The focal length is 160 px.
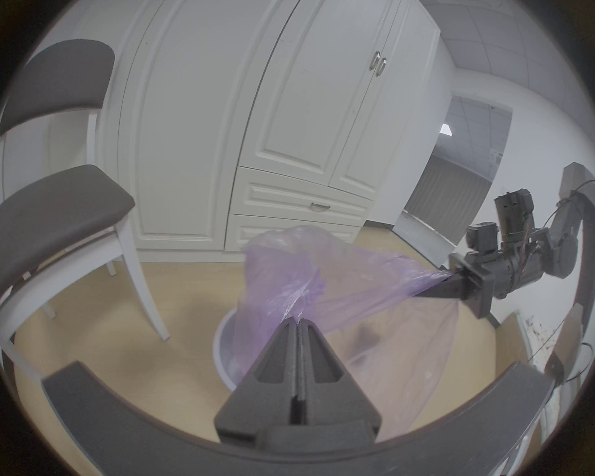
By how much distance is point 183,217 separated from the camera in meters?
0.504

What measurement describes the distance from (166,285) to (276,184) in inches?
22.88

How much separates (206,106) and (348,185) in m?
0.662

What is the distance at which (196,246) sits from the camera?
0.595m

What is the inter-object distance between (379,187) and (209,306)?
102.6cm

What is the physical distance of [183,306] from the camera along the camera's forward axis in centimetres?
46.7

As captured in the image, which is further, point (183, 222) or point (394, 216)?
point (394, 216)

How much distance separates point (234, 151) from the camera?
0.458 meters

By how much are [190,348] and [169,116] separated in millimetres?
677

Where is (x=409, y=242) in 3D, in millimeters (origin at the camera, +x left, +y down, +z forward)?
(-1713, 60, 2142)

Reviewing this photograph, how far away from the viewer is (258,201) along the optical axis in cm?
60.3

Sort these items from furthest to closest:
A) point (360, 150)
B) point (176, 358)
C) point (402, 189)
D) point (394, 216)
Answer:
point (394, 216) → point (402, 189) → point (360, 150) → point (176, 358)

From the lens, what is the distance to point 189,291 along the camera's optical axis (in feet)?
1.715

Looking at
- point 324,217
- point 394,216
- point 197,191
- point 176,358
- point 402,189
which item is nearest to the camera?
point 176,358

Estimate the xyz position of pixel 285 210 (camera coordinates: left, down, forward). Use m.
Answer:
(0.052, -0.121, 0.681)

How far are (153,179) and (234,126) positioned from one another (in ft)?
1.004

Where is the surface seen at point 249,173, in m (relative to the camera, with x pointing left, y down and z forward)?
(0.166, -0.229, 0.523)

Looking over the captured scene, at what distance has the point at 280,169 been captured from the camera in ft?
1.849

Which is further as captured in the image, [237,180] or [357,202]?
[357,202]

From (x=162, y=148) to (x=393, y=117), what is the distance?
0.965 metres

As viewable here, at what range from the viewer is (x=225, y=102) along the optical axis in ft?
1.166

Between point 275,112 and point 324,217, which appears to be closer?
point 275,112

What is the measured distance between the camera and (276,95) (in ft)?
1.308
